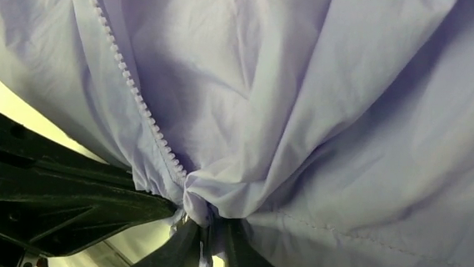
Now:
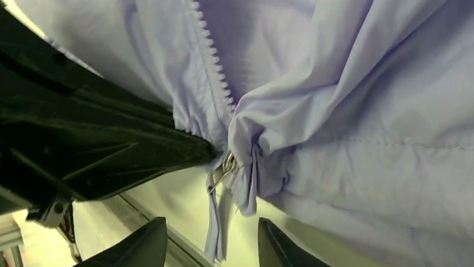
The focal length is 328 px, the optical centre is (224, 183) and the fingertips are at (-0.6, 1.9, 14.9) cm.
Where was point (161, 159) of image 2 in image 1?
[124, 216]
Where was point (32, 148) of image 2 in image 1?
out of view
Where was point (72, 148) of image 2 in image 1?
[36, 210]
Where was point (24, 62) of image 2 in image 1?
out of view
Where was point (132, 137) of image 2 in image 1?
[95, 201]
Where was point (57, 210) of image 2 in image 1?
out of view
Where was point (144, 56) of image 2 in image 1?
[102, 120]
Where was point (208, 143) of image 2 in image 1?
[168, 201]
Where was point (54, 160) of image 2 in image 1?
[19, 225]
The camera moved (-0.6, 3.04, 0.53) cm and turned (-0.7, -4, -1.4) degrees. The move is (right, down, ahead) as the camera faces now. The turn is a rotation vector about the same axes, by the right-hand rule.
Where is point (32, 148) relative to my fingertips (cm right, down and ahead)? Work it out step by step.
Match in image 1: out of view, so can't triangulate
Estimated depth ≈ 15.3 cm
Right of the camera = (x - centre x) · depth / focal length = (32 - 224) · 15.3 / 328 = -9.0 cm
Down from the camera = (y - centre y) · depth / focal length = (148 - 183) · 15.3 / 328 = -1.6 cm
Offset = (right, down, depth) - fingertips = (-9.0, -1.6, 15.3) - (-0.6, 1.9, 14.9) = (-8.4, -3.5, 0.4) cm
Between the fingers? no
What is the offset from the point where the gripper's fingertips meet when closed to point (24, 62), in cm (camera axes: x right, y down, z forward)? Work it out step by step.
Match in image 1: out of view, so can't triangulate
Estimated depth ≈ 14.2 cm
Right of the camera ≈ -8.8 cm
Down from the camera ≈ -5.3 cm
Offset = (right, down, depth) - fingertips = (-8.8, -5.3, 14.2) - (-0.6, 1.9, 14.9) = (-8.2, -7.2, -0.7) cm
Between the fingers? no
